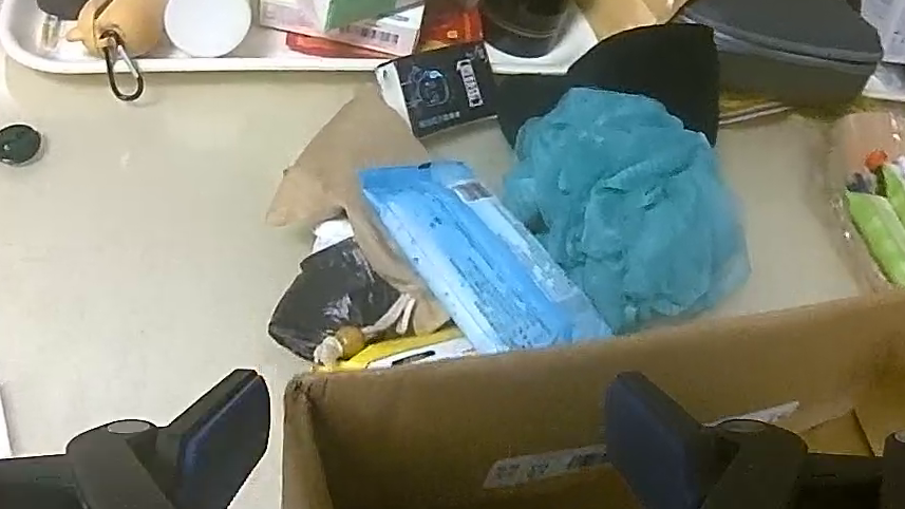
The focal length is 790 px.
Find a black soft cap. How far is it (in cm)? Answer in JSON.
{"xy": [652, 79], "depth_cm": 43.6}
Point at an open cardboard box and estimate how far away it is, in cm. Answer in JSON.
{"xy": [551, 401], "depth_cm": 20.9}
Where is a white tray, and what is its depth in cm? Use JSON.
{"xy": [64, 53], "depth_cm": 46.2}
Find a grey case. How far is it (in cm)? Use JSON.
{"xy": [784, 32], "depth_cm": 55.2}
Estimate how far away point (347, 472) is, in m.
0.205
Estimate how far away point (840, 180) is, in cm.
53.4
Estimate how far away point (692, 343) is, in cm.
21.4
